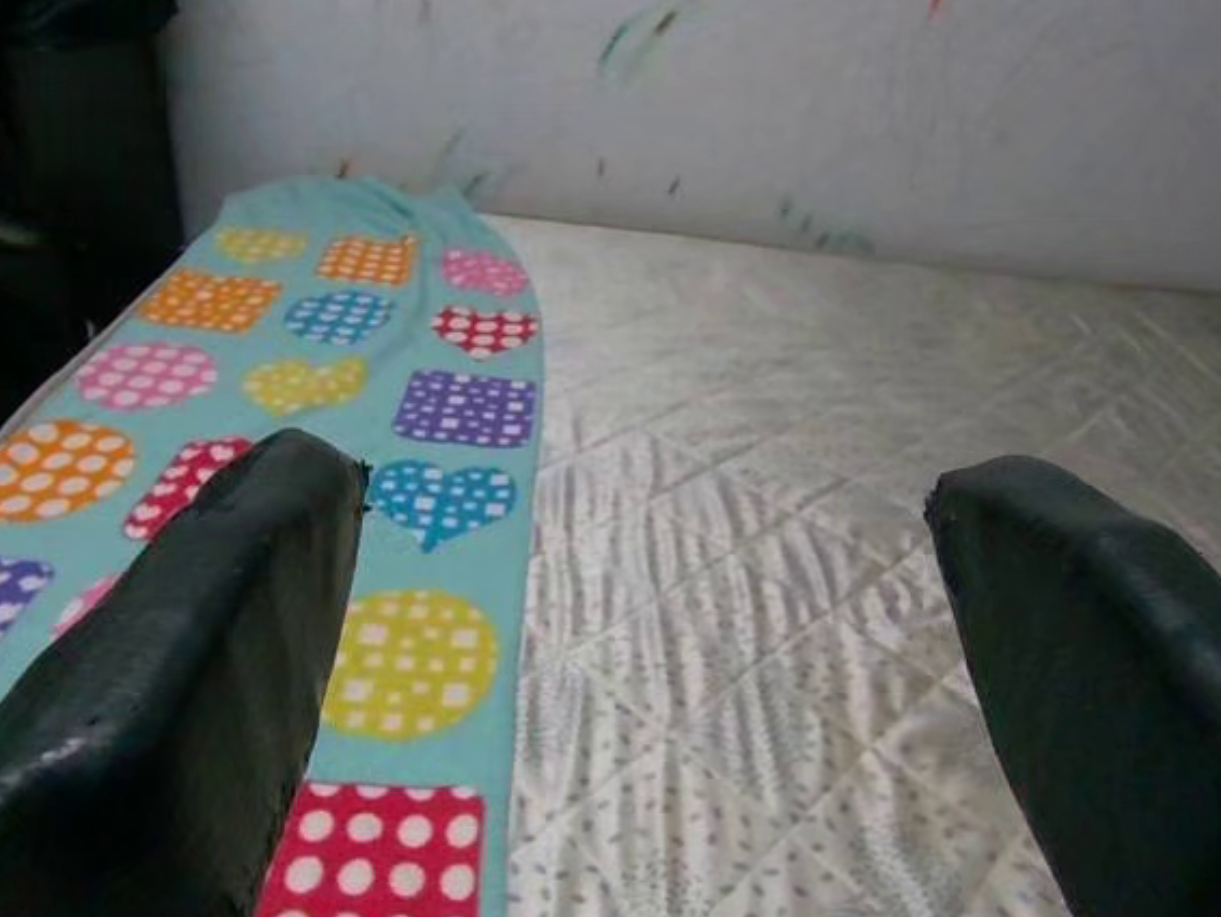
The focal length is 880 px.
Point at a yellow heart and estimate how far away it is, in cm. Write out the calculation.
Position in the image: (287, 387)
Edge pixels: (244, 389), (363, 385)
Span in the image = sqrt((363 - 244)^2 + (389 - 385)^2) = 119 px
True span ≈ 11.3 cm
Depth = focal length * true span / span in the image = 880 * 11.3 / 119 = 83.6 cm
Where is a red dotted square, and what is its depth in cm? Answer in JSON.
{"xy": [374, 877], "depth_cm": 46.8}
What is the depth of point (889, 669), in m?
0.636
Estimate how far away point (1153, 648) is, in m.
0.066
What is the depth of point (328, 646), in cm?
9.2
